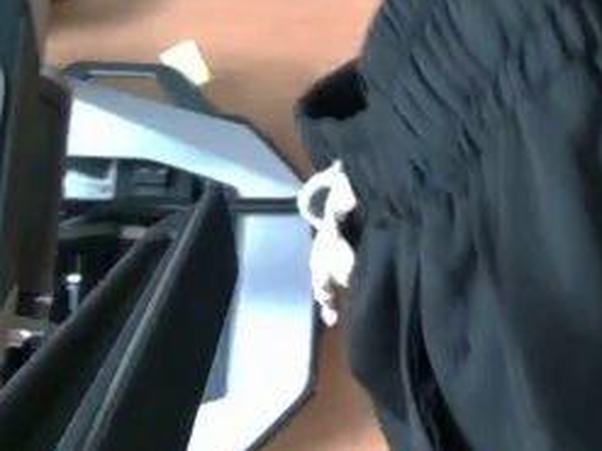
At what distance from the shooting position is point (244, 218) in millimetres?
1048

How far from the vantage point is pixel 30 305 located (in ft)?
1.788

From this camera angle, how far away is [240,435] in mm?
993

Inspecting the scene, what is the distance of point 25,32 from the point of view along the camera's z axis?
479mm

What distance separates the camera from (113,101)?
115.0cm

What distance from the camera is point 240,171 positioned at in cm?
108.9

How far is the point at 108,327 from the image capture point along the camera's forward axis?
4.90 inches

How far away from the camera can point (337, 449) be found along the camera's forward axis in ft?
3.985

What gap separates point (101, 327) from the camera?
12.5 cm
